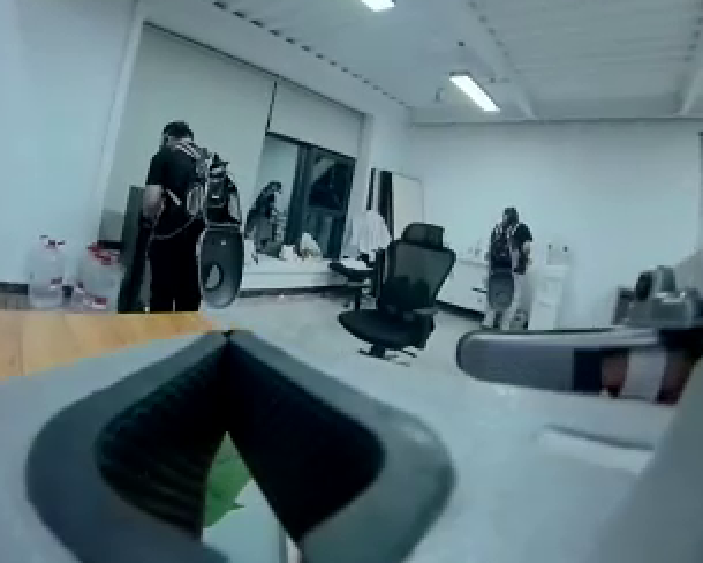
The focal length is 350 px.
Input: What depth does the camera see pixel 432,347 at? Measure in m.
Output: 3.66 meters
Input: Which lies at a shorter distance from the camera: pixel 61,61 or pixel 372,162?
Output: pixel 61,61
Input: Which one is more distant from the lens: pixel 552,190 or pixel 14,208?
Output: pixel 552,190
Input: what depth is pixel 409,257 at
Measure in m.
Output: 2.73 meters
